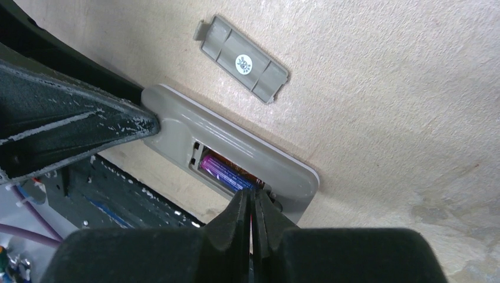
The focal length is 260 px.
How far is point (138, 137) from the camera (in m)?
0.159
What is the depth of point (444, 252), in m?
0.138
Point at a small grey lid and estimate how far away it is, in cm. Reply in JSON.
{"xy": [226, 45], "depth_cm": 14.9}
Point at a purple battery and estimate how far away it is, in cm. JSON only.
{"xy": [214, 166], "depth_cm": 16.2}
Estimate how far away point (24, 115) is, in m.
0.129
